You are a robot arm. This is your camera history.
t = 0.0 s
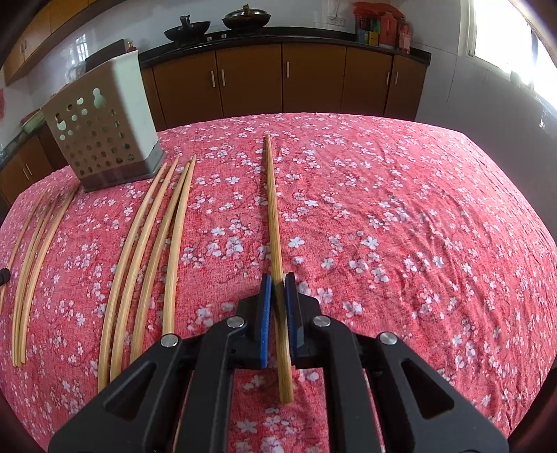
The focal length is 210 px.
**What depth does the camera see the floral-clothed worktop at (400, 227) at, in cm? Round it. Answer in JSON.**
{"answer_cm": 16}

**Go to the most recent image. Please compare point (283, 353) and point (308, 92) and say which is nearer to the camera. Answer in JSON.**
{"answer": "point (283, 353)"}

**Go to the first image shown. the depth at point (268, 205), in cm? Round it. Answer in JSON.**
{"answer_cm": 17}

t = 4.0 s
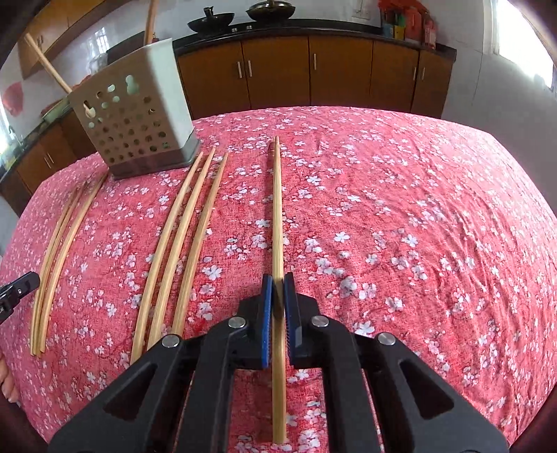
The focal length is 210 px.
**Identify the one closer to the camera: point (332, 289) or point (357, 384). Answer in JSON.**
{"answer": "point (357, 384)"}

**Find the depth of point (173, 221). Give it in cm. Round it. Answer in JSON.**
{"answer_cm": 16}

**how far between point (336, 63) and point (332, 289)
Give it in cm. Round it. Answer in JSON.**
{"answer_cm": 135}

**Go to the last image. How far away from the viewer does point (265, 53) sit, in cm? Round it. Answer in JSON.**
{"answer_cm": 90}

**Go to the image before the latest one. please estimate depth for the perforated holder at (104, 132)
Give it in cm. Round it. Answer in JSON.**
{"answer_cm": 15}

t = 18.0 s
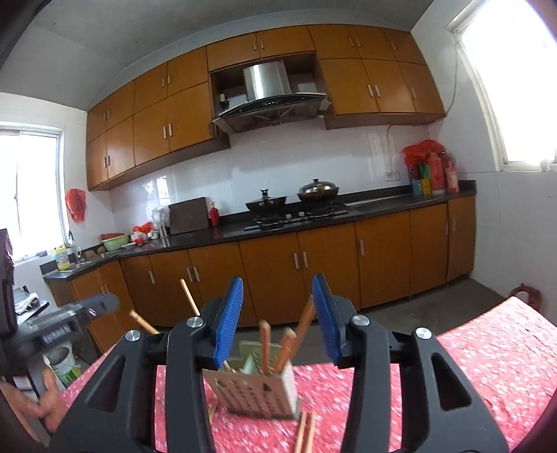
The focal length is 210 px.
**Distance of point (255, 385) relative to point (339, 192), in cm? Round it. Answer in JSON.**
{"answer_cm": 175}

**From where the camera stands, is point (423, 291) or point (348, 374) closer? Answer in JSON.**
{"answer": "point (348, 374)"}

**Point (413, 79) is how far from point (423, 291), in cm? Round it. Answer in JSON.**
{"answer_cm": 180}

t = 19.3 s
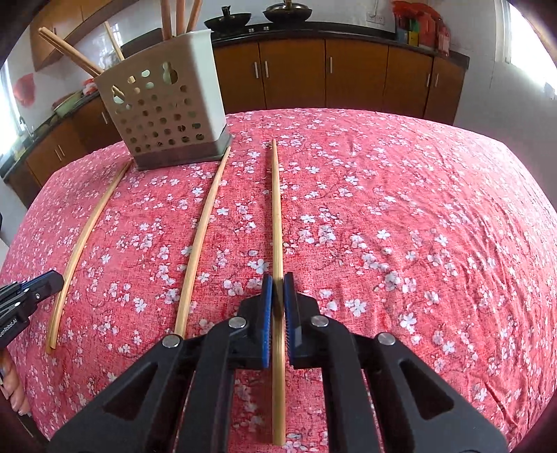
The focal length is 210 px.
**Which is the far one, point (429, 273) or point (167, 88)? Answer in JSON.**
{"answer": "point (167, 88)"}

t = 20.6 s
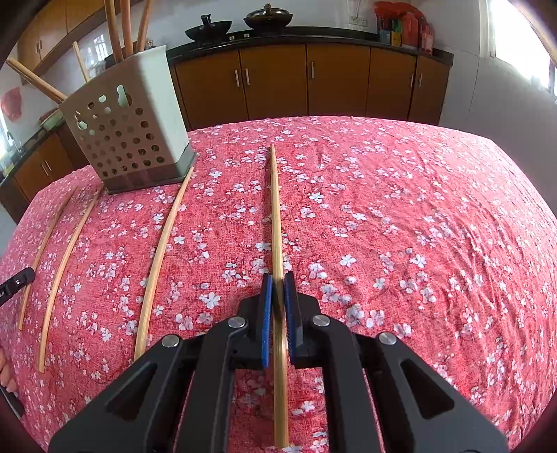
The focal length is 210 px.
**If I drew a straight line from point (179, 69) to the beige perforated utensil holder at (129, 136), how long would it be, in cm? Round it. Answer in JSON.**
{"answer_cm": 114}

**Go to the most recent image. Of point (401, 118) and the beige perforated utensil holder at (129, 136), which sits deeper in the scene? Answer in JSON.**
{"answer": "point (401, 118)"}

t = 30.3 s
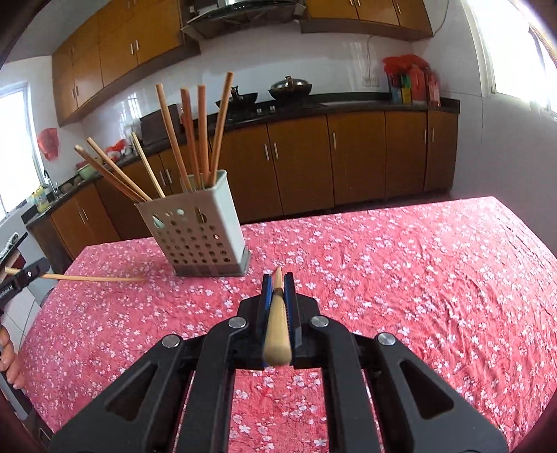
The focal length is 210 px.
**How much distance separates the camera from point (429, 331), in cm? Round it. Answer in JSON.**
{"answer_cm": 17}

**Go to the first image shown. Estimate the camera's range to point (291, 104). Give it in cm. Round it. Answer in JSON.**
{"answer_cm": 120}

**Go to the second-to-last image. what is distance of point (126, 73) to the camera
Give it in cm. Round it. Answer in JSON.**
{"answer_cm": 11}

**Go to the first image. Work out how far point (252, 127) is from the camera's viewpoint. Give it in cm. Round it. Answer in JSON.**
{"answer_cm": 27}

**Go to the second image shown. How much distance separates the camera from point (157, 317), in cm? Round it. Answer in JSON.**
{"answer_cm": 11}

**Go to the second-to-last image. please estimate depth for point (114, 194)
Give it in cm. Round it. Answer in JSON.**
{"answer_cm": 21}

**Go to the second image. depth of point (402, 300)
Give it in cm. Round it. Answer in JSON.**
{"answer_cm": 11}

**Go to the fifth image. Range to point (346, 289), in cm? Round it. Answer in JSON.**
{"answer_cm": 12}

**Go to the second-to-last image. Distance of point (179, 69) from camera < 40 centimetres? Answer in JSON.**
{"answer": false}

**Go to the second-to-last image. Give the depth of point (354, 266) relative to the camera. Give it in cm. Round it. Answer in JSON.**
{"answer_cm": 13}

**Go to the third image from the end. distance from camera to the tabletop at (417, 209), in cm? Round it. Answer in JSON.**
{"answer_cm": 16}

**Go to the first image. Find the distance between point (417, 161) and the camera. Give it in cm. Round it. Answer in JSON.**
{"answer_cm": 23}

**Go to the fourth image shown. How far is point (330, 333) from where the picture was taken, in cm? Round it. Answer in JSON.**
{"answer_cm": 6}

